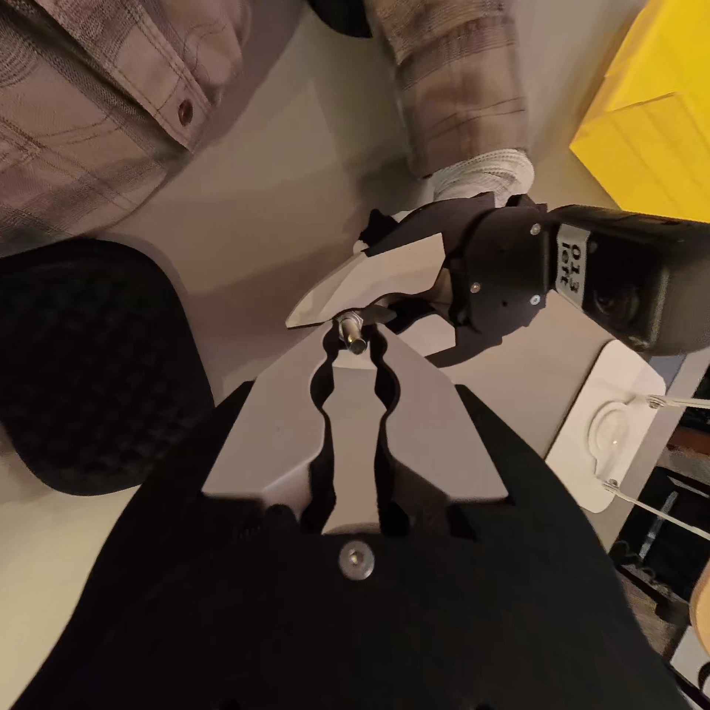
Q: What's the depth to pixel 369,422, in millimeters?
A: Roughly 309 mm.
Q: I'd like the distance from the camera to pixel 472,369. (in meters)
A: Roughly 0.34 m.
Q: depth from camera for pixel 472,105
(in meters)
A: Roughly 0.20 m.
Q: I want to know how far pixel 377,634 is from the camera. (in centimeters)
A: Roughly 4 cm.
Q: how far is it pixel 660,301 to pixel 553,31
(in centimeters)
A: Roughly 40 cm.
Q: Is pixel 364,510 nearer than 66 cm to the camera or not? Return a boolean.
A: True
